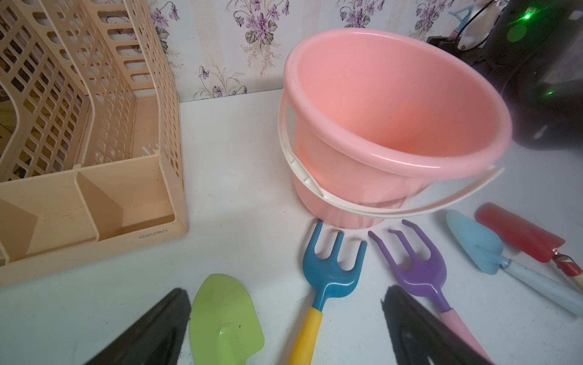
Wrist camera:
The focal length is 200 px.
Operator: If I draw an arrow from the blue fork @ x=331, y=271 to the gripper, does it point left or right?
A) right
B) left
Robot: B
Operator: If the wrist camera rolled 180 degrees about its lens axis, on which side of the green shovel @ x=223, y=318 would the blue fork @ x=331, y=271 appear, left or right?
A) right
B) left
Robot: B
